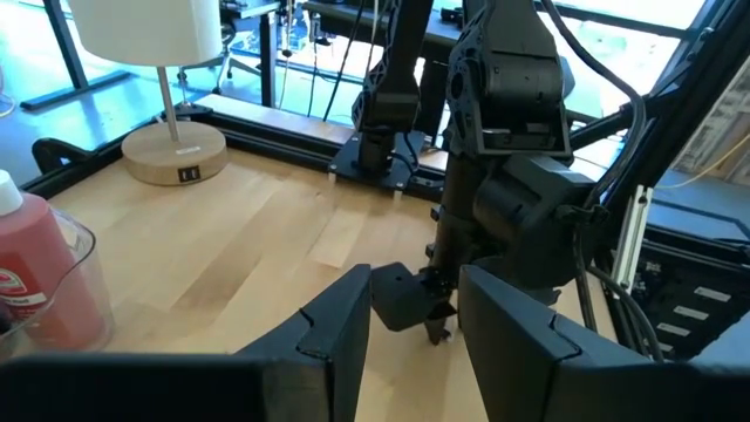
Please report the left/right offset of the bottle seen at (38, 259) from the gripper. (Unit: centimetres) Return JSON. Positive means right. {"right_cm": -25.6}
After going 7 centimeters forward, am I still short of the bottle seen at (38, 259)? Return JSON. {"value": true}
